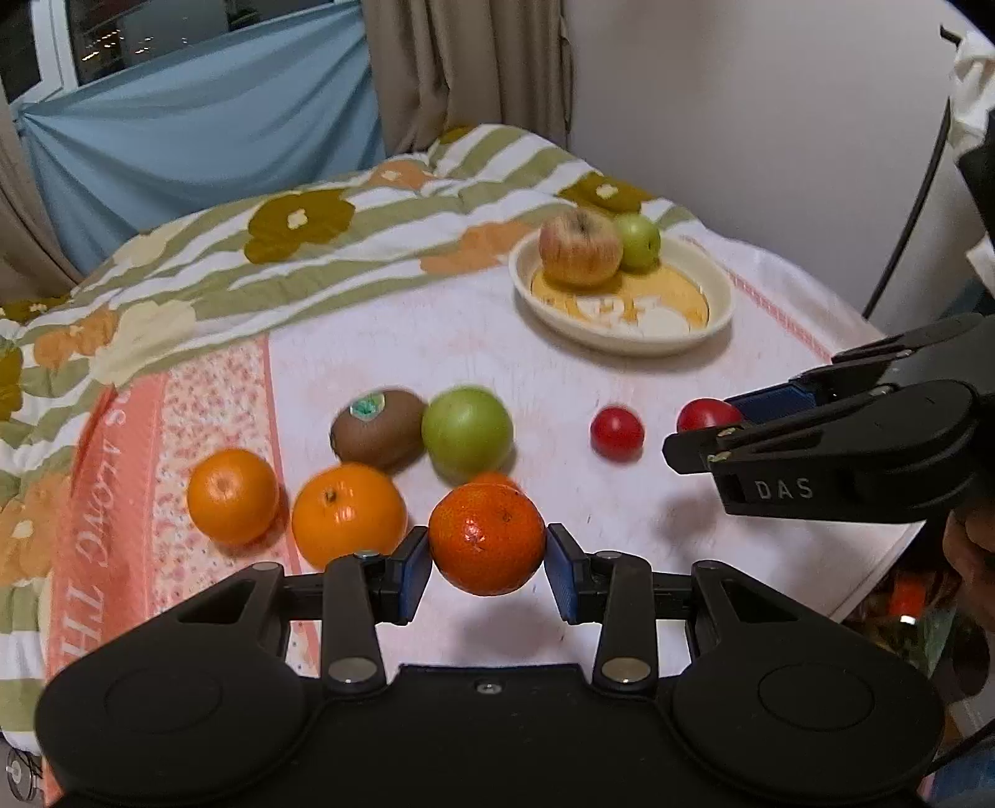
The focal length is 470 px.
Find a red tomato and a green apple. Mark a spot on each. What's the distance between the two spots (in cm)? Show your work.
Red tomato: pixel (616, 430), depth: about 27.2 cm
Green apple: pixel (467, 433), depth: about 25.1 cm
Offset in the image plane: about 8.8 cm
Depth offset = 27.2 - 25.1 = 2.1 cm
Total distance = sqrt(offset in the image plane^2 + depth offset^2) = sqrt(8.8^2 + 2.1^2) = 9.0 cm
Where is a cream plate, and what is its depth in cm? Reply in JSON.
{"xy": [654, 312], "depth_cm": 37.5}
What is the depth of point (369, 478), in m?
0.23
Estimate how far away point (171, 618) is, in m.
0.07
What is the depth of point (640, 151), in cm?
113.2
